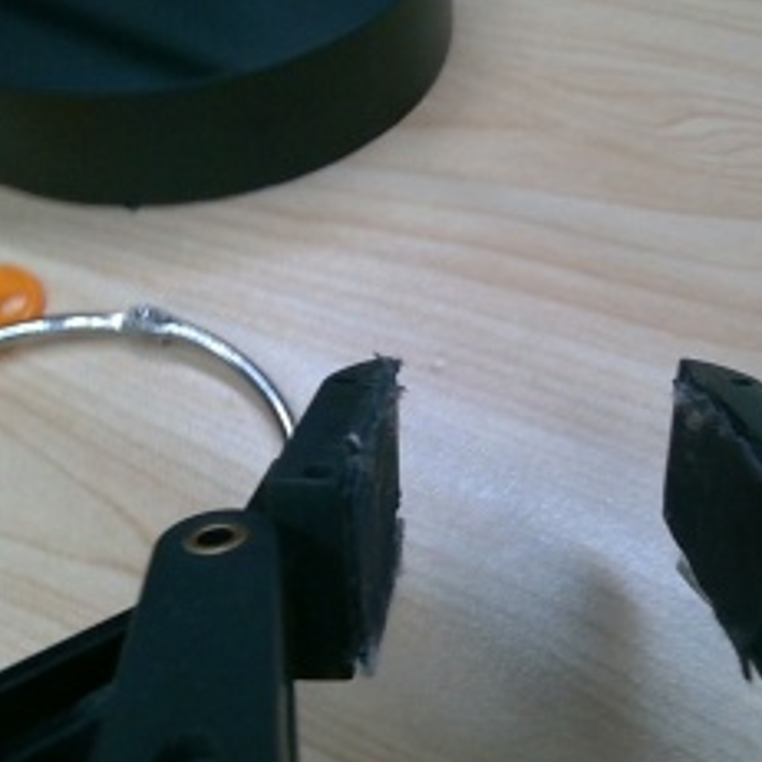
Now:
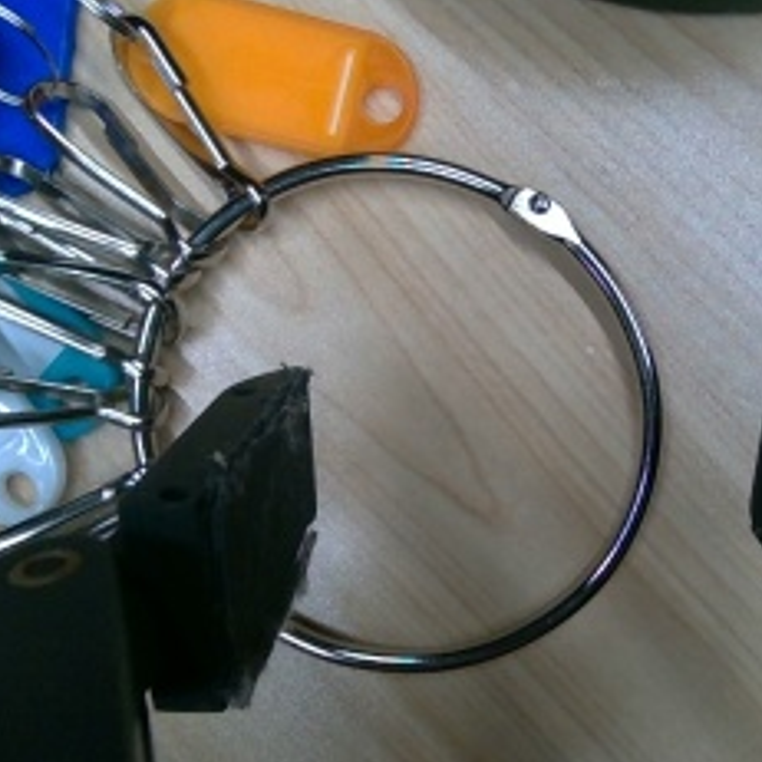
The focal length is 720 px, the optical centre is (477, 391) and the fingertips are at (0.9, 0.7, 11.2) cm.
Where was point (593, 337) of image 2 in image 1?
[226, 397]
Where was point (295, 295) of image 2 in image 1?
out of view
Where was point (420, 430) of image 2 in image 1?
[81, 522]
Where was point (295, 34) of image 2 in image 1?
out of view
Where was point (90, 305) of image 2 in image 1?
out of view
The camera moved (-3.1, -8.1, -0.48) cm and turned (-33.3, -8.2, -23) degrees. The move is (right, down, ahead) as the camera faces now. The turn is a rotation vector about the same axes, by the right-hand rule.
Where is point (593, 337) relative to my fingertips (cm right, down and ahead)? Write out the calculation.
In image 1: (226, 397)
Lens distortion: small
With the camera's turn undone = (226, 397) rotated by (33.3, 8.2, 23) degrees = (410, -158)
Shift in y = -158 − 337 = -495 px
Pixels from centre = -158 − 391 = -549 px
Depth = (focal length × move down − pixels from centre × move ahead) ÷ shift = (720 × (-8.1) − (-549) × (-0.48)) ÷ (-495) = (-5832 − 263.52) ÷ (-495) = -6095.52 ÷ (-495) = 12.3 cm
Right of the camera = (x − centre x) × depth ÷ focal length = (593 − 477) × 12.3 ÷ 720 = 2.0 cm
Down from the camera = (y − centre y) × depth ÷ focal length = (337 − 391) × 12.3 ÷ 720 = -0.9 cm
Offset = (right, down, depth) − fingertips = (2.0, -0.9, 12.3) − (0.9, 0.7, 11.2) = (1.1, -1.6, 1.1) cm
Is that point where the fingertips would close? maybe
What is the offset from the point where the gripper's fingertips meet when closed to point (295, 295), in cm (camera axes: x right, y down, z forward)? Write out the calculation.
In image 1: out of view, so can't triangulate
Depth by eye ≈ 12.3 cm
Right of the camera = (x − centre x) × depth ÷ focal length = (295 − 477) × 12.3 ÷ 720 = -3.1 cm
Down from the camera = (y − centre y) × depth ÷ focal length = (295 − 391) × 12.3 ÷ 720 = -1.6 cm
Offset = (right, down, depth) − fingertips = (-3.1, -1.6, 12.3) − (0.9, 0.7, 11.2) = (-4.0, -2.3, 1.1) cm
Is that point where the fingertips would close? no
